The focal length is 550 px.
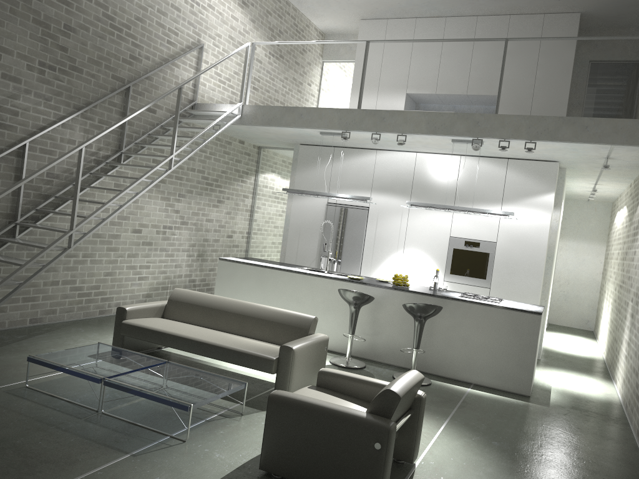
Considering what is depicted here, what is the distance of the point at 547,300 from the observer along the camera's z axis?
28.2ft

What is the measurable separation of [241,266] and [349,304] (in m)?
1.94

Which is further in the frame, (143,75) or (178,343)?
(143,75)

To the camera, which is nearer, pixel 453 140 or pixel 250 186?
pixel 453 140

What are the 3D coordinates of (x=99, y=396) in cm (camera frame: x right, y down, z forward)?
(-182, 130, 459)

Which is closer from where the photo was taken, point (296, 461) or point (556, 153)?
point (296, 461)

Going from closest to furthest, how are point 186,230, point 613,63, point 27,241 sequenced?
point 27,241, point 186,230, point 613,63

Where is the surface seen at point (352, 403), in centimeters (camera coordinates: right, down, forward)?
(24, 118, 398)

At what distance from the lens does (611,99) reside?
34.1 feet

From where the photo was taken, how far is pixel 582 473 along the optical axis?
169 inches

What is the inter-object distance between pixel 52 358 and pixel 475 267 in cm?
600

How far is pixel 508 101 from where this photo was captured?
10318mm

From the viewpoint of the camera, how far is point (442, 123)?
718 cm

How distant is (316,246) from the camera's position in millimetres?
9499

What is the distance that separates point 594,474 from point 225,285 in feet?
17.1

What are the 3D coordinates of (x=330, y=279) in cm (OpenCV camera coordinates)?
(14, 52, 733)

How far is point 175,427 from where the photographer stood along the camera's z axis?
13.6ft

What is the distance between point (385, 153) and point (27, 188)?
5.26m

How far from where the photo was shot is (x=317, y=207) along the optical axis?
31.2 ft

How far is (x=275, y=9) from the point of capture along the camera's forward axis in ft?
34.9

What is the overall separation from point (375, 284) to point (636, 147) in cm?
343

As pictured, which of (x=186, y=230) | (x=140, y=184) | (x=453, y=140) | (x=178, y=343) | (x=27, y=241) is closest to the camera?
(x=178, y=343)

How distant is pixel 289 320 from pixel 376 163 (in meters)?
4.20
